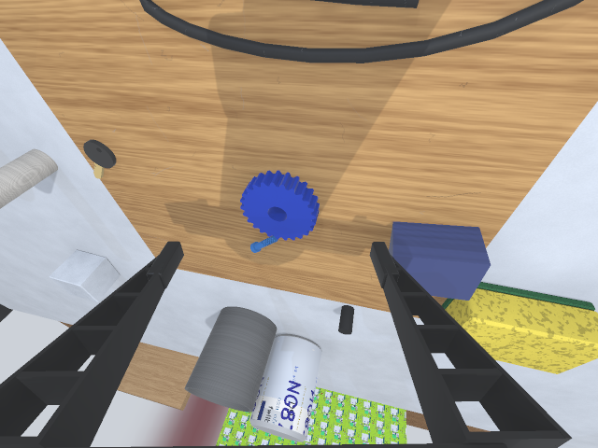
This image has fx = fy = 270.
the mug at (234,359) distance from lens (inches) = 12.2
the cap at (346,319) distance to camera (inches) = 10.6
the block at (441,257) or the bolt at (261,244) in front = block
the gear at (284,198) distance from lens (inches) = 6.8
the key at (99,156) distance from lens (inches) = 7.9
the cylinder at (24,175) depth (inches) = 8.2
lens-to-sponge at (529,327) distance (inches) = 7.1
